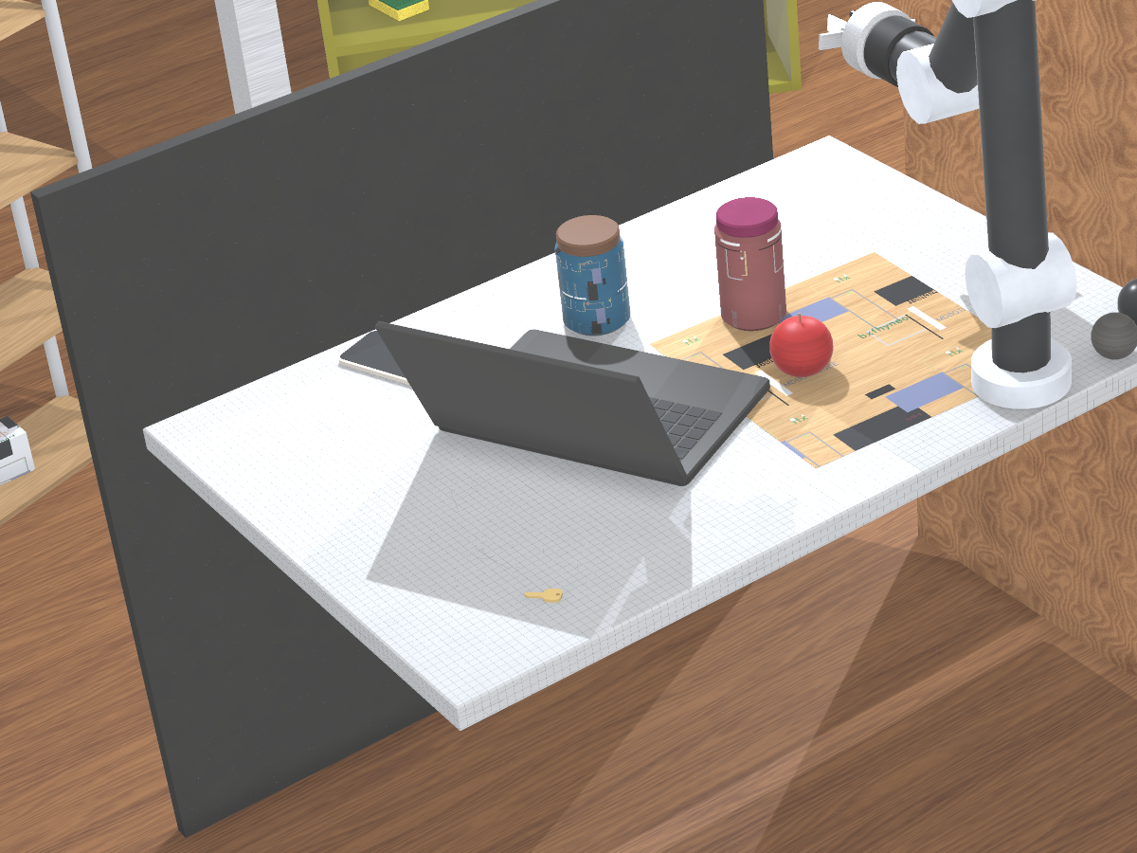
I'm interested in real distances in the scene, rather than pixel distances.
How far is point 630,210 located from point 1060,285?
0.796m

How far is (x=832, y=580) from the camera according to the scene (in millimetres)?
3795

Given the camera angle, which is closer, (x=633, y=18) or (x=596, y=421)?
(x=596, y=421)

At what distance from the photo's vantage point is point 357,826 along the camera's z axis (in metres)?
3.462

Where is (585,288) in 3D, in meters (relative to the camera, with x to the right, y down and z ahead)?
(0.018, -0.153, 3.040)

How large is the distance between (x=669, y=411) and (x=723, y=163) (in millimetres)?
704

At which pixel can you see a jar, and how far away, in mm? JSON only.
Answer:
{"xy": [749, 263], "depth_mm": 3001}

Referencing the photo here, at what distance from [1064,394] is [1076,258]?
483mm

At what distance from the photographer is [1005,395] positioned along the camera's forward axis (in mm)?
2862

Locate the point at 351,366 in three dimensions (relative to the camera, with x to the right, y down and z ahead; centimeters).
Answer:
(-24.2, -6.7, 306.9)

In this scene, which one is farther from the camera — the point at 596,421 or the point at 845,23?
the point at 845,23

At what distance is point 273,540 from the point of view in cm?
280.6

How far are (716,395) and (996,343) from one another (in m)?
0.300

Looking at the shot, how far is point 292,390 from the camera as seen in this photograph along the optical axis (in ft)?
9.997

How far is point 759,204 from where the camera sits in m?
3.018

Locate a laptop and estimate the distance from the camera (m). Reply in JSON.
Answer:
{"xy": [578, 399], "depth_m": 2.743}

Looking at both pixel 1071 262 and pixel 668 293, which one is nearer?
pixel 1071 262

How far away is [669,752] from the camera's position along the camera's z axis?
11.562 ft

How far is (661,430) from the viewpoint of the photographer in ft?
8.966
